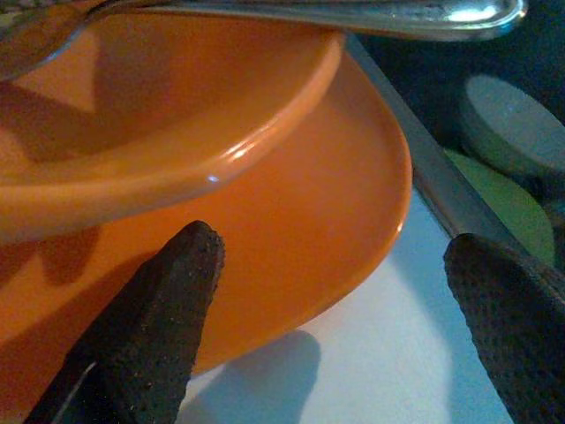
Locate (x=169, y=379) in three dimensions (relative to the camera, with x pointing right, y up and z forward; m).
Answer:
(-0.022, -0.032, 0.067)

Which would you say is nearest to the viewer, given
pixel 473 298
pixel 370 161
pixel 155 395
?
pixel 155 395

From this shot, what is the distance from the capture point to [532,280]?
2.81 inches

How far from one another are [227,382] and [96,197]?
2.67 inches

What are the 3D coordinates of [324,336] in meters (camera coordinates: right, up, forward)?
(0.013, -0.042, 0.120)

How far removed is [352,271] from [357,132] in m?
0.065

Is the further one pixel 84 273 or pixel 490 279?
pixel 84 273

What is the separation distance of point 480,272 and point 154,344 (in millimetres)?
74

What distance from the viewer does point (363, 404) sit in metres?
0.110

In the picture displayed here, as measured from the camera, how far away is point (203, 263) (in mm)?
83

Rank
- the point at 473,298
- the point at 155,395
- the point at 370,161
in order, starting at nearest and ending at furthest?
the point at 155,395 < the point at 473,298 < the point at 370,161

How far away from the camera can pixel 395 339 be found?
125mm

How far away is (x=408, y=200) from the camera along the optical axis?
0.129 meters

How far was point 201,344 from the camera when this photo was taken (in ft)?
0.307

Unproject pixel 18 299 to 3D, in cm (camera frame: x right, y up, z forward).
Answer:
(-7.1, -2.3, 9.3)

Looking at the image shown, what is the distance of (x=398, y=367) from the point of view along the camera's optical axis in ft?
0.392

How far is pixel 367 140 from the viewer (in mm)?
146

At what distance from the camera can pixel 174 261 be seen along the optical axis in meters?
0.073

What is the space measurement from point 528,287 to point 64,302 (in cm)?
11.1

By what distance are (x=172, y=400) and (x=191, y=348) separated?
0.038 ft

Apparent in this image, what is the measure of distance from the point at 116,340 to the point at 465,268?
8.2 centimetres
